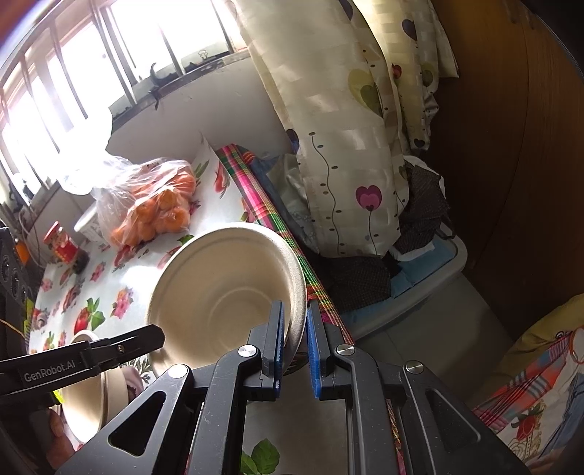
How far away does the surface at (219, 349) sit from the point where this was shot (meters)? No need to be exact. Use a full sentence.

The distance from the camera to the surface at (219, 349) is 0.16m.

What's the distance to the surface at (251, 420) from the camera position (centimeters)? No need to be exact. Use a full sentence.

From the lens, the surface at (251, 420) is about 13cm away.

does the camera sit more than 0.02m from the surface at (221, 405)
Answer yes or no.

yes

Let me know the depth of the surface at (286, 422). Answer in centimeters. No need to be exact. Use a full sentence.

The surface at (286, 422) appears at a camera distance of 12cm.

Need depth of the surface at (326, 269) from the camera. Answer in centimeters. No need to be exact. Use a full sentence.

From where the picture was taken, the surface at (326, 269) is about 46cm away.

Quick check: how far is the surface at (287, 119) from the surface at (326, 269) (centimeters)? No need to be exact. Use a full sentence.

The distance of the surface at (287, 119) from the surface at (326, 269) is about 30cm.

